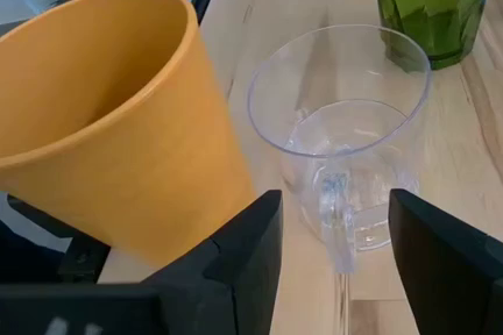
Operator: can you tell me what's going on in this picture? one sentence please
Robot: a black gripper is reaching toward a clear mug on a wooden surface, with a yellow-orange cup on the left and part of a green glass-like item at the top right.
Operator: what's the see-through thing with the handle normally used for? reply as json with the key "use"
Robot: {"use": "holding drinks"}
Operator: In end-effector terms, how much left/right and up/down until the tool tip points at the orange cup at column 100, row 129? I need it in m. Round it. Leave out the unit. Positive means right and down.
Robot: (-0.06, -0.02)
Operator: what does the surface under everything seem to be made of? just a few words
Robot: light-coloured wood
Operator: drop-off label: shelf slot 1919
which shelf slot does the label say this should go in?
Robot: it should go in shelf slot 1919.
